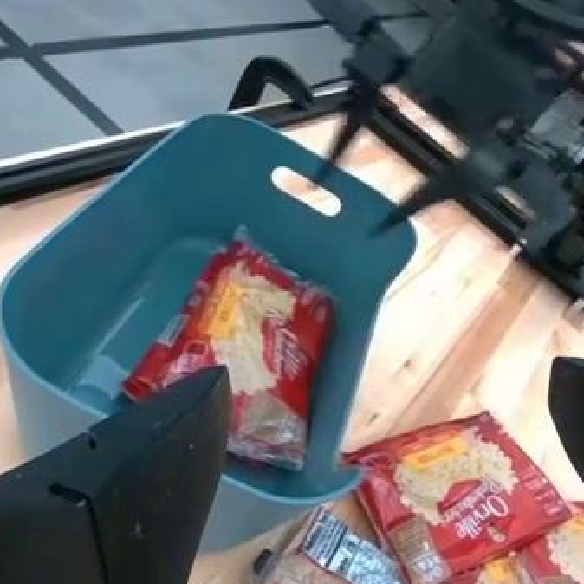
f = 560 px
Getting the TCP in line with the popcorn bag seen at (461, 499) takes 77 mm to the right and 222 mm down.
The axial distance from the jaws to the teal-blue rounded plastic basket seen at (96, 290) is 249 mm.
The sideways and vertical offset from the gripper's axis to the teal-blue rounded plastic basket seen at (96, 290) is 170 mm to the left and 71 mm down.
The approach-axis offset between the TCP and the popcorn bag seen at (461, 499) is 228 mm.
